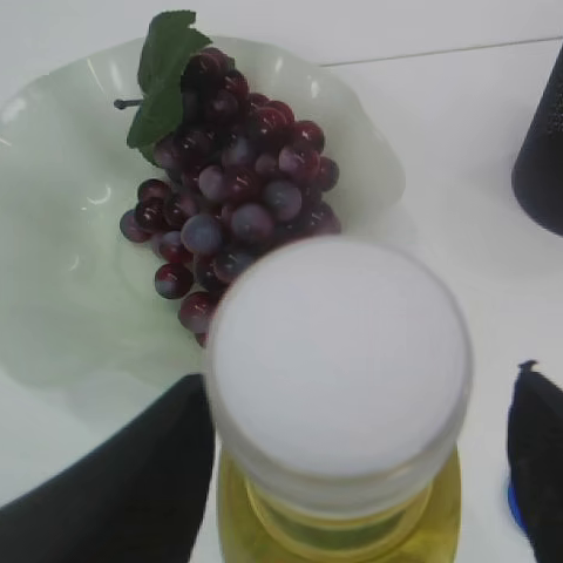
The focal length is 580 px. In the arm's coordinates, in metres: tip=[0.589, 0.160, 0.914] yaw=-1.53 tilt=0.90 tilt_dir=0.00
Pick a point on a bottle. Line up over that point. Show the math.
Bottle: at (340, 357)
Where the gripper would land: (360, 414)
Offset right in the picture: about -0.005 m
Offset up in the picture: about -0.005 m (measured parallel to the ground, though from here the point appears above the landing spot)
Picture right, in the arm's axes = (cos(yaw), sin(yaw)) = (cos(-1.53), sin(-1.53)) = (0.041, -0.999)
Picture up, in the arm's axes = (-sin(yaw), cos(yaw)) = (0.999, 0.041)
Move = offset right * picture right + offset up * picture up = -0.005 * (0.041, -0.999) + (-0.005) * (0.999, 0.041) = (-0.005, 0.005) m
Target = tip + move = (0.589, 0.160) + (-0.005, 0.005) = (0.584, 0.165) m
Distance to move = sqrt((-0.005)^2 + 0.005^2) = 0.007 m
Lined up to begin with (within 0.02 m)? 0.007 < 0.02, so yes
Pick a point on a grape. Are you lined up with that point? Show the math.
Grape: at (174, 278)
Where the gripper would land: (360, 414)
Offset right in the picture: about -0.083 m
Offset up in the picture: about 0.103 m
Picture right, in the arm's axes = (cos(yaw), sin(yaw)) = (cos(-1.53), sin(-1.53)) = (0.041, -0.999)
Picture up, in the arm's axes = (-sin(yaw), cos(yaw)) = (0.999, 0.041)
Move = offset right * picture right + offset up * picture up = -0.083 * (0.041, -0.999) + 0.103 * (0.999, 0.041) = (0.099, 0.087) m
Target = tip + move = (0.589, 0.160) + (0.099, 0.087) = (0.688, 0.247) m
Distance to move = sqrt(0.099^2 + 0.087^2) = 0.132 m
Lined up (within 0.02 m)? 0.132 >= 0.02, so no
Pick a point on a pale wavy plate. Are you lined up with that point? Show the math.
Pale wavy plate: at (69, 305)
Where the gripper would land: (360, 414)
Offset right in the picture: about -0.135 m
Offset up in the picture: about 0.094 m
Picture right, in the arm's axes = (cos(yaw), sin(yaw)) = (cos(-1.53), sin(-1.53)) = (0.041, -0.999)
Picture up, in the arm's axes = (-sin(yaw), cos(yaw)) = (0.999, 0.041)
Move = offset right * picture right + offset up * picture up = -0.135 * (0.041, -0.999) + 0.094 * (0.999, 0.041) = (0.088, 0.139) m
Target = tip + move = (0.589, 0.160) + (0.088, 0.139) = (0.677, 0.299) m
Distance to move = sqrt(0.088^2 + 0.139^2) = 0.165 m
Lined up (within 0.02 m)? 0.165 >= 0.02, so no
